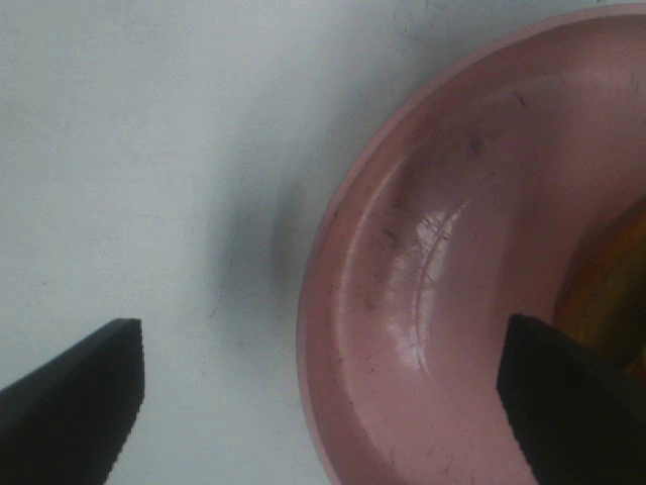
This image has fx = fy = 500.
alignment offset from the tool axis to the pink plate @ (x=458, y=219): 47 millimetres right, 12 millimetres up
